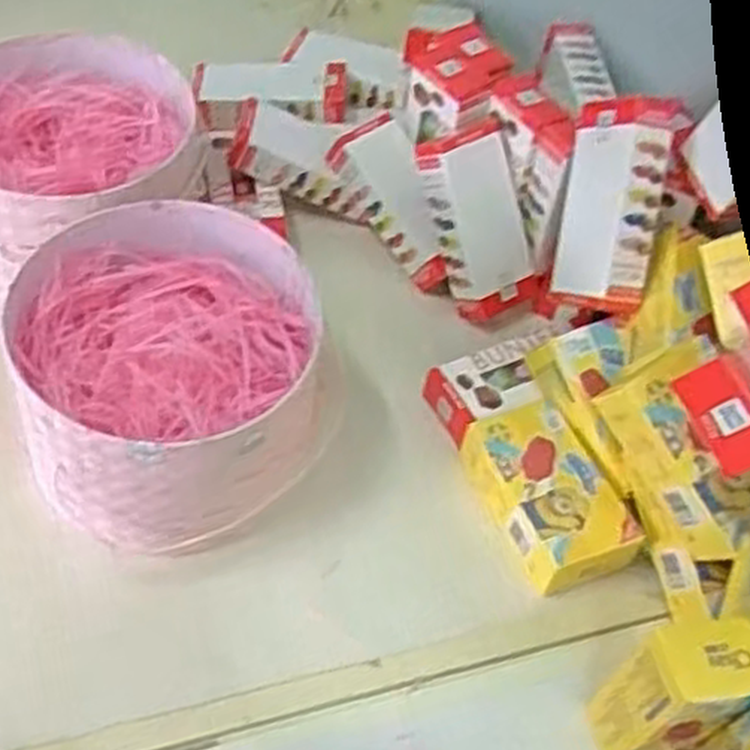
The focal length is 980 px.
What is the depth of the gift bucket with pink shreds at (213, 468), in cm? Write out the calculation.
Edge pixels: (173, 199), (171, 554)
True span: about 26.2 cm
Span in the image = sqrt((173 - 171)^2 + (554 - 199)^2) = 355 px
Distance from the camera = focal length * true span / span in the image = 980 * 26.2 / 355 = 72.3 cm
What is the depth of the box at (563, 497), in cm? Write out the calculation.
Edge pixels: (501, 412), (600, 577)
True span: about 14.6 cm
Span in the image = sqrt((600 - 501)^2 + (577 - 412)^2) = 192 px
Distance from the camera = focal length * true span / span in the image = 980 * 14.6 / 192 = 74.5 cm
